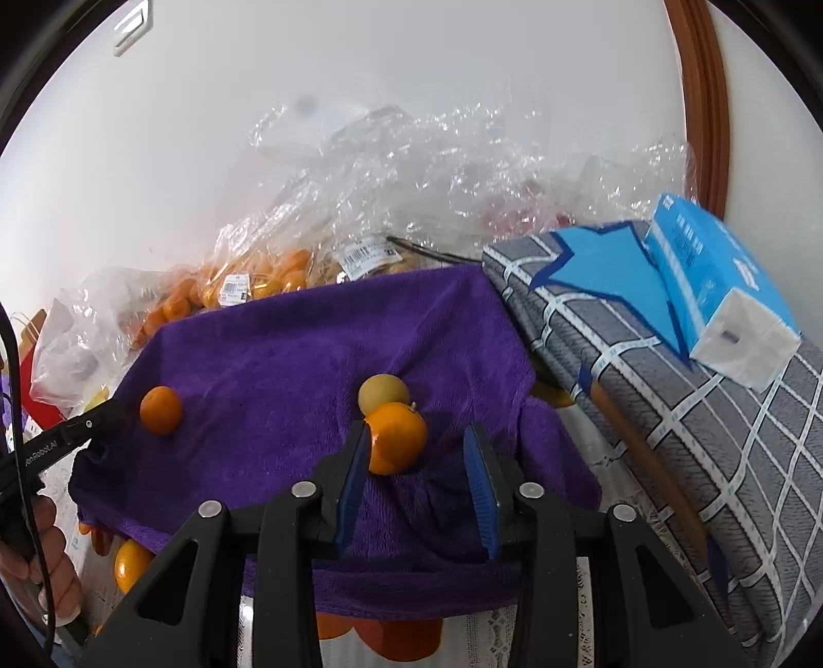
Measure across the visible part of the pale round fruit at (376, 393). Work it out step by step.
Physical size ≈ 2.7 cm
Endpoints: (358, 398), (406, 386)
Size in pixels = √((406 - 358)² + (398 - 386)²) = 49 px
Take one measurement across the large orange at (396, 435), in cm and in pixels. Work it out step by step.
Physical size ≈ 3.3 cm
Endpoints: (394, 401), (400, 472)
Size in pixels = √((400 - 394)² + (472 - 401)²) = 71 px
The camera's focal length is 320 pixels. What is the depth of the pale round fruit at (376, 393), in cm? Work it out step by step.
Distance = focal length · physical size / size in pixels = 320 · 2.7 / 49 = 17.6 cm
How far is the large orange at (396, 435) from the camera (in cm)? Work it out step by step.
Distance = focal length · physical size / size in pixels = 320 · 3.3 / 71 = 14.9 cm
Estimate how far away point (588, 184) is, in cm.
30.1
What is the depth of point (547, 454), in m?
0.112
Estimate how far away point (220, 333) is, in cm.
25.2
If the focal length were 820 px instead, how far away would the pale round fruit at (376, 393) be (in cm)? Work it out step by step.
Distance = focal length · physical size / size in pixels = 820 · 2.7 / 49 = 45.2 cm
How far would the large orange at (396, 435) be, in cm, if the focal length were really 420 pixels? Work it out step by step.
Distance = focal length · physical size / size in pixels = 420 · 3.3 / 71 = 19.5 cm
